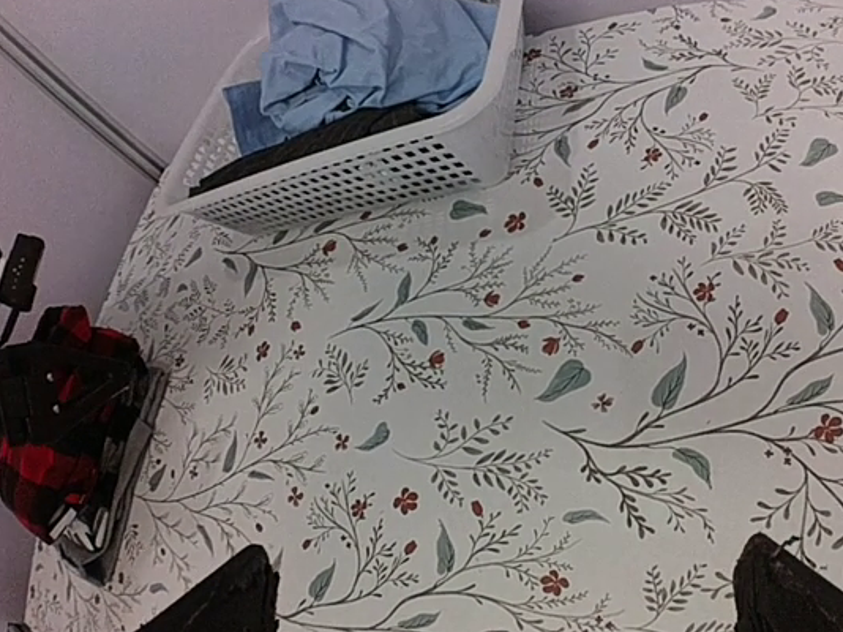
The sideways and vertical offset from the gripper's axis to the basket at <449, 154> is 32 mm left and 30 mm up.
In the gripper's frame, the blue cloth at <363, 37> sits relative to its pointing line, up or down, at 114 mm up.
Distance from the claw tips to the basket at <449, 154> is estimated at 289 mm.
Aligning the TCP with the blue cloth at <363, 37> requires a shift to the left.
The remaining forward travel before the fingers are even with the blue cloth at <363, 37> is 374 mm.
